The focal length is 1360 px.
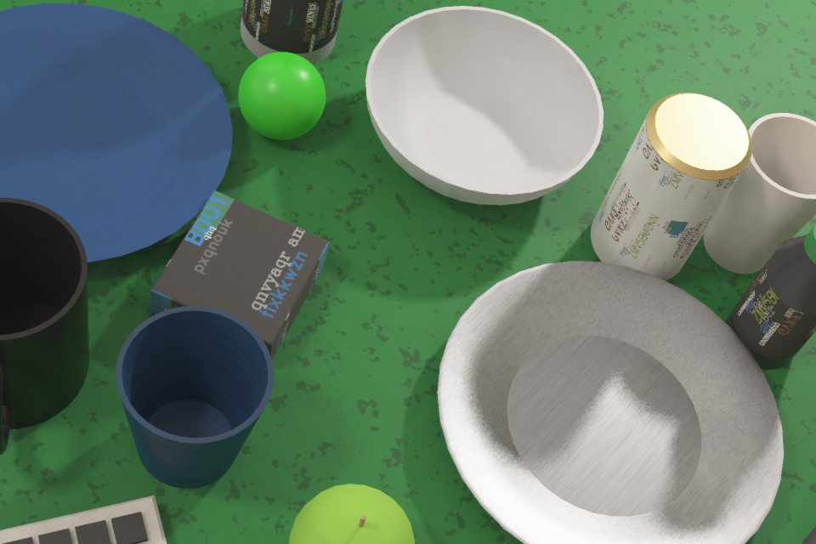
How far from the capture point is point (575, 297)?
2.820 feet

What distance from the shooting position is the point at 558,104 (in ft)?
3.067

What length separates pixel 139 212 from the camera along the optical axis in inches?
33.02

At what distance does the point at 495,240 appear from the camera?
888 mm

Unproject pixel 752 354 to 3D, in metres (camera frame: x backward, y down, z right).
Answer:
(-0.862, 0.052, 0.219)

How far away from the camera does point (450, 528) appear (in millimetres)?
771

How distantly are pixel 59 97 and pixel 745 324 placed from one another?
0.463 metres

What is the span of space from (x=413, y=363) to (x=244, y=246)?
0.124 meters

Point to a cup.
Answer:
(763, 201)

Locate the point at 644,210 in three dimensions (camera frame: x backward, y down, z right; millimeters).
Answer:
(-831, -38, 145)

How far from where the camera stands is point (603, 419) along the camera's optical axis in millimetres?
824

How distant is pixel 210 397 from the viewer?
0.776m

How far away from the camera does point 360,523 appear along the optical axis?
691mm

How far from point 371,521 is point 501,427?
0.447 ft

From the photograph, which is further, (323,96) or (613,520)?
(323,96)

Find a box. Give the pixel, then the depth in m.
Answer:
[242,268], 0.807 m

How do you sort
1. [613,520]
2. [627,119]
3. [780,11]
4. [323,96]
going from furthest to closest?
[780,11], [627,119], [323,96], [613,520]

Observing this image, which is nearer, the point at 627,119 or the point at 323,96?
the point at 323,96

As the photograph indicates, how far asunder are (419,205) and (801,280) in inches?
9.74
